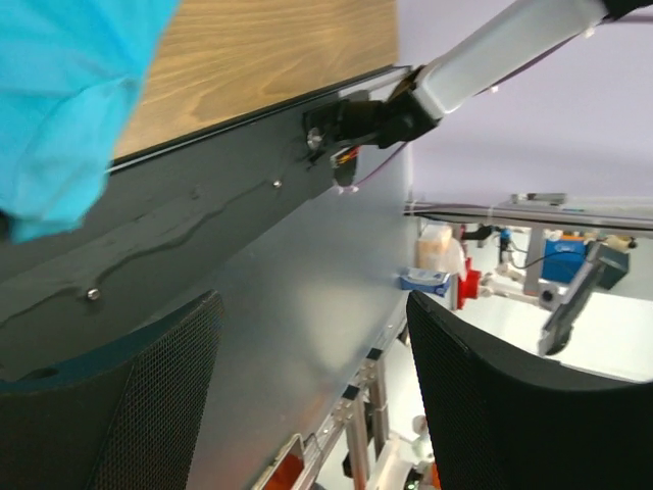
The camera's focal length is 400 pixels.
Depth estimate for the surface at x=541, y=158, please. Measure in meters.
That's 0.79 meters.
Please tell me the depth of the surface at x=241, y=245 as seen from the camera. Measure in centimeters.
The surface at x=241, y=245 sits about 44 centimeters away.
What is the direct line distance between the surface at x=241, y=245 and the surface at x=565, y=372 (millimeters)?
Around 394 millimeters.
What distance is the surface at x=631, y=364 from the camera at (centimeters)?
It's roughly 294 centimeters from the lens.
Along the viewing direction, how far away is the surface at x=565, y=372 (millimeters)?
75 millimeters from the camera.
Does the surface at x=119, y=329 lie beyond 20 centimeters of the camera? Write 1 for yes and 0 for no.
1
